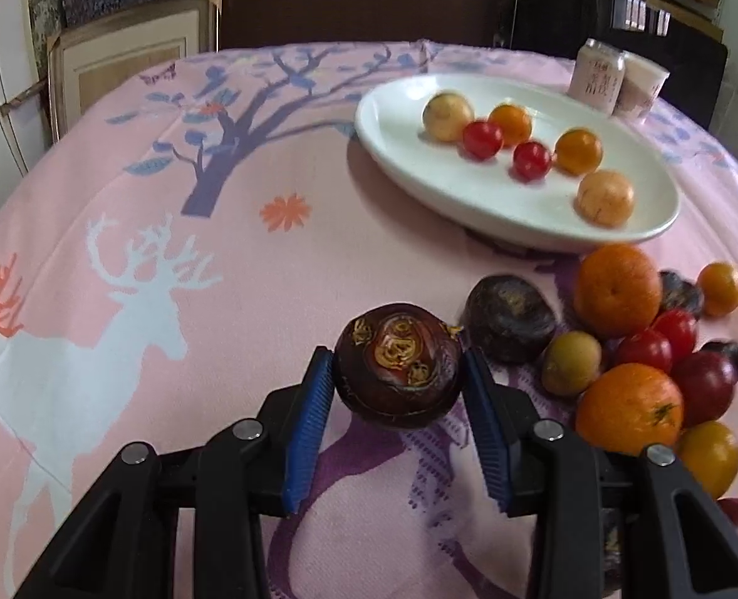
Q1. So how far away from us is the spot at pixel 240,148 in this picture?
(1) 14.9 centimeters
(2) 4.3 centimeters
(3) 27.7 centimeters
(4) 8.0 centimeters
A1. (3)

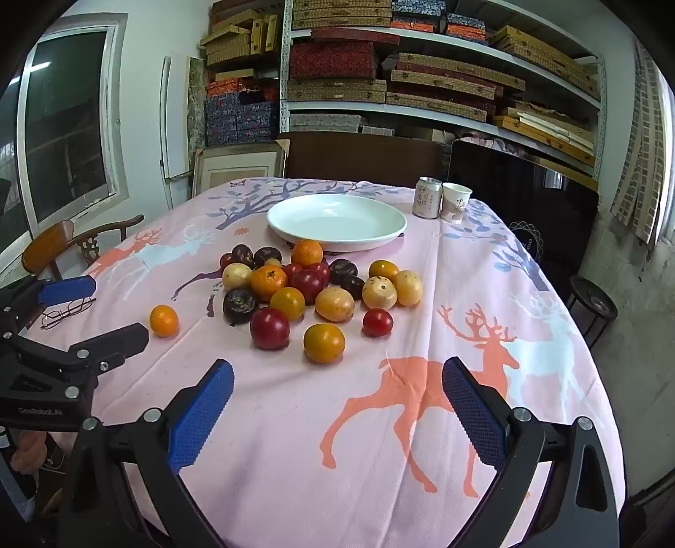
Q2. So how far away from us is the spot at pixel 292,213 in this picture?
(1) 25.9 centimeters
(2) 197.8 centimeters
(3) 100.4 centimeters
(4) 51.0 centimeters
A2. (4)

